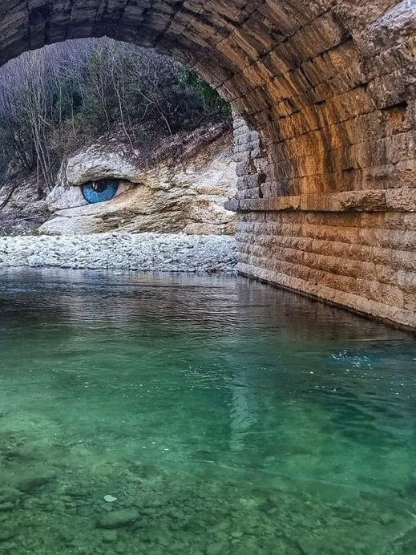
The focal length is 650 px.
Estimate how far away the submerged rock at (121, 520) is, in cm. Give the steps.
Opposite edges: (96, 522), (140, 516)
Physical size ≈ 19.2 cm
Apparent size = √((140 - 96)² + (522 - 516)²) = 44 px
Distance from the camera = focal length · physical size / apparent size = 650 · 19.2 / 44 = 283.6 cm
